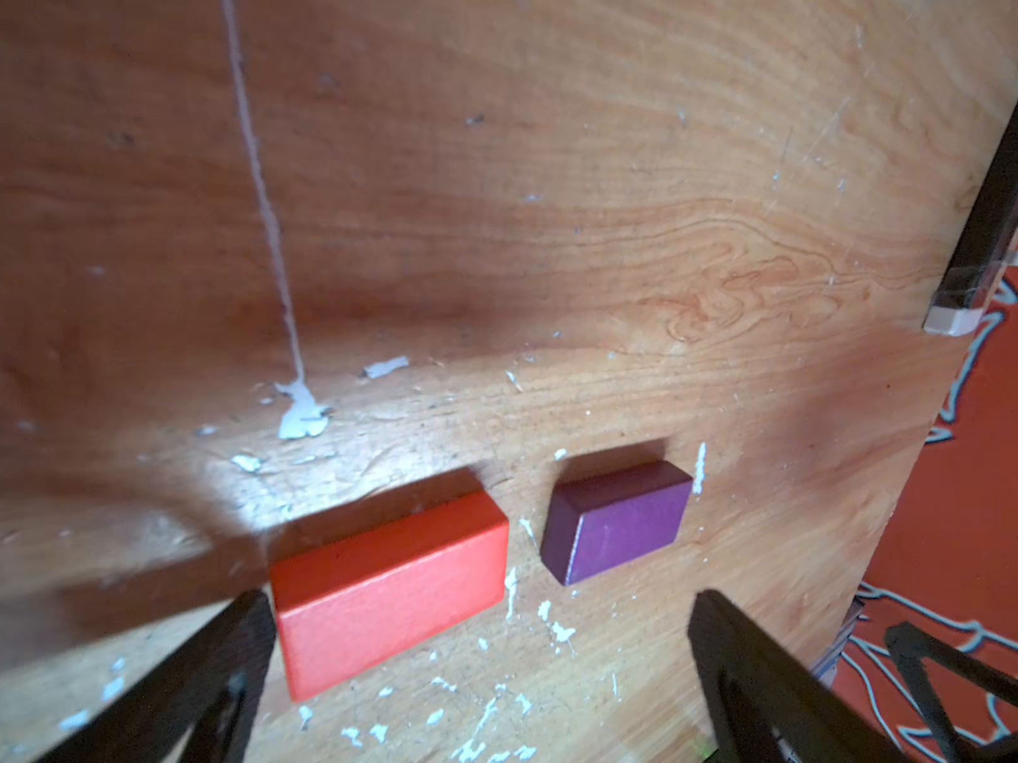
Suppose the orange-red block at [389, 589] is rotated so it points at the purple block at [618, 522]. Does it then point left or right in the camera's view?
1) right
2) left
1
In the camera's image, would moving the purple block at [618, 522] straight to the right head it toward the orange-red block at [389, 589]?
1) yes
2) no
2
